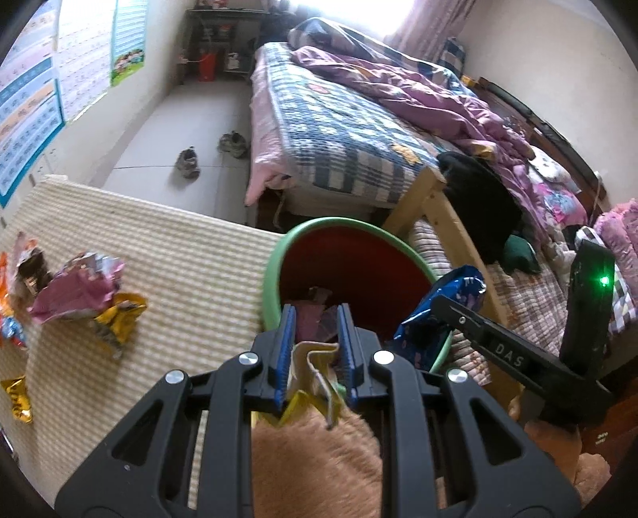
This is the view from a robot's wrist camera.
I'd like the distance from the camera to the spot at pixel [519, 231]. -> 28.9 in
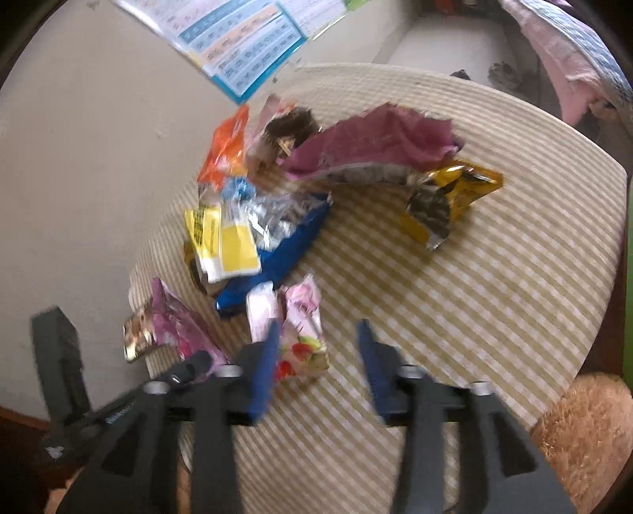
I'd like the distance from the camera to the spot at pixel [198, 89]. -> 16.4 in
